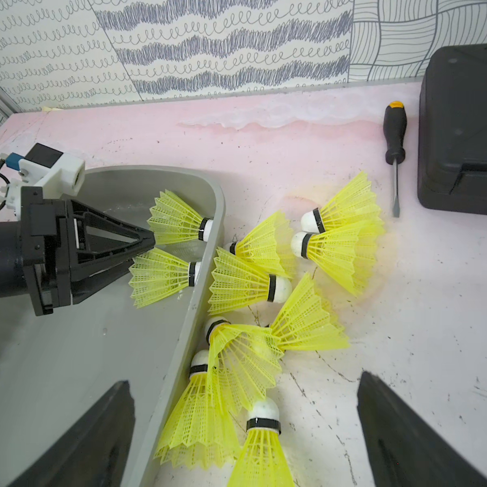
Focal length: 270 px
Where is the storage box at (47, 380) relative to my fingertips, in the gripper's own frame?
Left: 21.0 centimetres; down: 16.8 centimetres; forward: 13.2 centimetres

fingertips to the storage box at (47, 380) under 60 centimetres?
Yes

